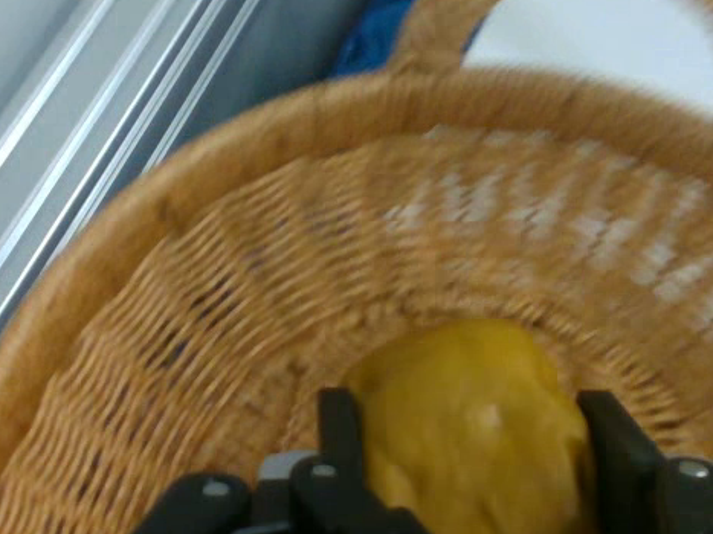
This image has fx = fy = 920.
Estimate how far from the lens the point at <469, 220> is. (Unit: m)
0.310
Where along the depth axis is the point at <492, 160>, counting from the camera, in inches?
11.6
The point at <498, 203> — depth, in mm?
306
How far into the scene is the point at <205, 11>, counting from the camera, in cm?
47.7
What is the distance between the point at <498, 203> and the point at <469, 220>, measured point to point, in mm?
11
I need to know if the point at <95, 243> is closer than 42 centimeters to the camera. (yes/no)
yes
